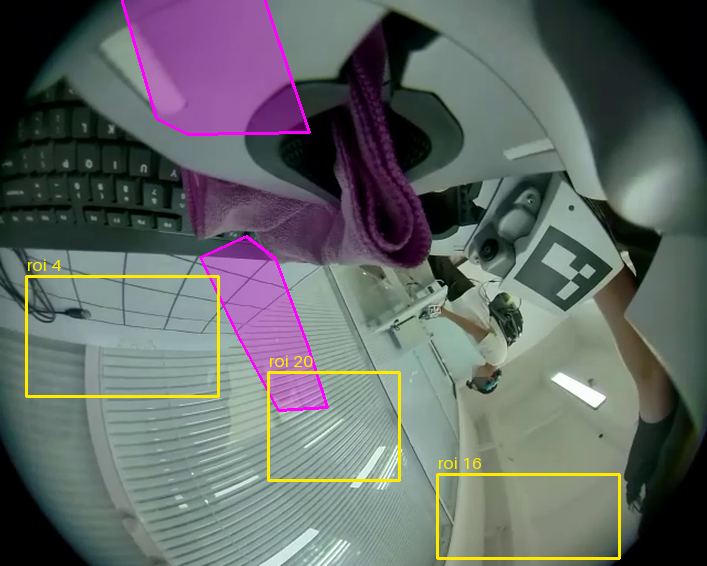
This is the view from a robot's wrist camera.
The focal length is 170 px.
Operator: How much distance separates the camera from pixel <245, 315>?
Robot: From where the picture was taken, pixel <245, 315> is about 0.263 metres away.
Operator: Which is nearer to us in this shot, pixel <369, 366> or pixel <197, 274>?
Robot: Checking pixel <369, 366> against pixel <197, 274>, the one with less depth is pixel <197, 274>.
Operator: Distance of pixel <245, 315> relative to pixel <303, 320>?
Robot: The estimated distance from pixel <245, 315> to pixel <303, 320> is 0.466 metres.
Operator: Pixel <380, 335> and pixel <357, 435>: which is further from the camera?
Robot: Seen from the camera, of pixel <380, 335> and pixel <357, 435> the further one is pixel <380, 335>.
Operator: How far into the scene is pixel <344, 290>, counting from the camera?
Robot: The distance between the lens and pixel <344, 290> is 1.195 metres.
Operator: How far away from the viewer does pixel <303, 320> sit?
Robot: The estimated depth of pixel <303, 320> from the camera is 0.718 metres.
